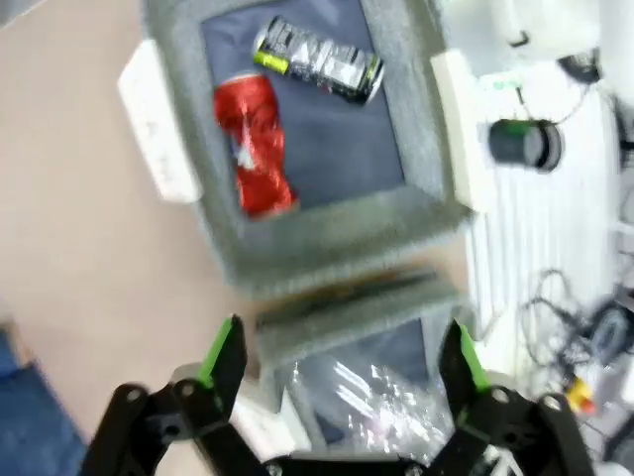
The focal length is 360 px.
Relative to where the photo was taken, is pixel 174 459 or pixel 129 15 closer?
pixel 129 15

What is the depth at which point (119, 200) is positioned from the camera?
31.9 cm

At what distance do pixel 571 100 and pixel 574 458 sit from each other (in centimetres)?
59.8

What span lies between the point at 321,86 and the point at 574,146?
17.43 inches

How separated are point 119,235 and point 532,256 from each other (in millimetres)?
558

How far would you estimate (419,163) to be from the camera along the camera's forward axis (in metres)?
0.331

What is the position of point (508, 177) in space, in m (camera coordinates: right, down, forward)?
(0.273, -0.094, 0.435)

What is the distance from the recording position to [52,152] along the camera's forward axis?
28.8 centimetres

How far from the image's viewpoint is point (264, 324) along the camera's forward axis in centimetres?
36.6

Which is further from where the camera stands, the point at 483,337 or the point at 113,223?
the point at 483,337

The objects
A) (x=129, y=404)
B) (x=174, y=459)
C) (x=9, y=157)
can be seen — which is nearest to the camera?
(x=129, y=404)

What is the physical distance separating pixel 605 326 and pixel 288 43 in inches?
29.66

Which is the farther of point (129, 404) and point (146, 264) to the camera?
point (146, 264)

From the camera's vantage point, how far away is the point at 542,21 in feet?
0.709

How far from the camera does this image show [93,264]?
0.324 m

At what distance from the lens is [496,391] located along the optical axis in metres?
0.095

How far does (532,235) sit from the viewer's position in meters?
0.473

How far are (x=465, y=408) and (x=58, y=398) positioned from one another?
443 millimetres

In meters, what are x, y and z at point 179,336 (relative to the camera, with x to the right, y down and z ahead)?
(-0.140, 0.099, 0.366)

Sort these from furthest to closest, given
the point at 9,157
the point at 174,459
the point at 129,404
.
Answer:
the point at 174,459 > the point at 9,157 > the point at 129,404

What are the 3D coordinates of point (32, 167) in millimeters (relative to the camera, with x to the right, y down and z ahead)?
(-282, -80, 283)

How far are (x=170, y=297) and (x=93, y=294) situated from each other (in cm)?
8.6

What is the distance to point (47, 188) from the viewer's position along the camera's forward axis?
0.293 metres
